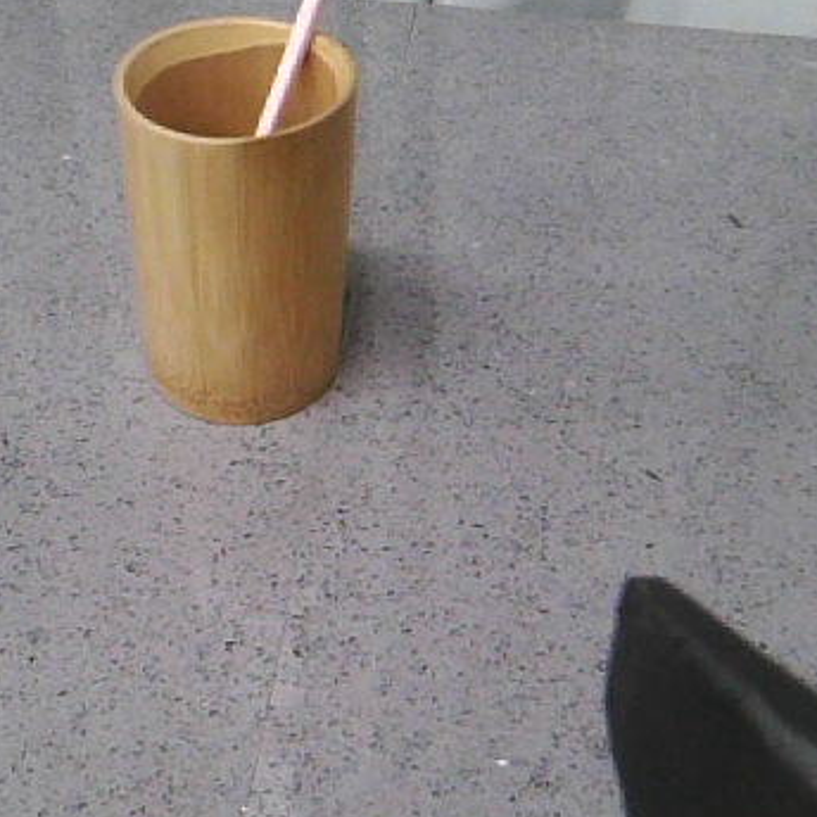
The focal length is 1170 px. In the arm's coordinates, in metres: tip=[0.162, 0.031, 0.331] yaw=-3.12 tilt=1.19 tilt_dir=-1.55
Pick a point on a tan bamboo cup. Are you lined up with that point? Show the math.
Tan bamboo cup: pixel (241, 214)
Spot straight below the gripper: below the picture
Error right in the picture ≈ -0.018 m
Error up in the picture ≈ 0.242 m
Picture right, in the arm's axes = (cos(yaw), sin(yaw)) = (cos(-3.12), sin(-3.12)) = (-1.000, -0.022)
Picture up, in the arm's axes = (-sin(yaw), cos(yaw)) = (0.022, -1.000)
Move = error right × picture right + error up × picture up = -0.018 × (-1.000, -0.022) + 0.242 × (0.022, -1.000) = (0.023, -0.242) m
New position = tip + move = (0.162, 0.031) + (0.023, -0.242) = (0.185, -0.211) m
Length of the move = √(0.023² + (-0.242)²) = 0.243 m
Lined up (within 0.02 m)? 0.243 ≥ 0.02, so no
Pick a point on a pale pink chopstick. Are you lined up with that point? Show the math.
Pale pink chopstick: pixel (302, 24)
Spot straight below the gripper: below the picture
Error right in the picture ≈ 0.005 m
Error up in the picture ≈ 0.311 m
Picture right, in the arm's axes = (cos(yaw), sin(yaw)) = (cos(-3.12), sin(-3.12)) = (-1.000, -0.022)
Picture up, in the arm's axes = (-sin(yaw), cos(yaw)) = (0.022, -1.000)
Move = error right × picture right + error up × picture up = 0.005 × (-1.000, -0.022) + 0.311 × (0.022, -1.000) = (0.002, -0.311) m
New position = tip + move = (0.162, 0.031) + (0.002, -0.311) = (0.164, -0.280) m
Length of the move = √(0.002² + (-0.311)²) = 0.311 m
Lined up (within 0.02 m)? 0.311 ≥ 0.02, so no
